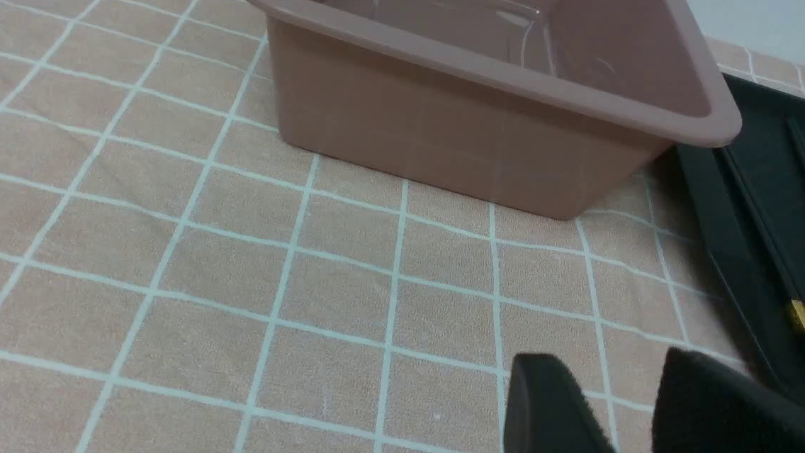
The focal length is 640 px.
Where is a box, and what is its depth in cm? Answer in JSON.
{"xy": [458, 135], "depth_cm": 29.1}
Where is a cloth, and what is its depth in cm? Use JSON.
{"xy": [190, 275], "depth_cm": 25.6}
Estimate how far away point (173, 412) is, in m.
0.217
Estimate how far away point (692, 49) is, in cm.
31.0
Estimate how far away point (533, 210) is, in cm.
33.2
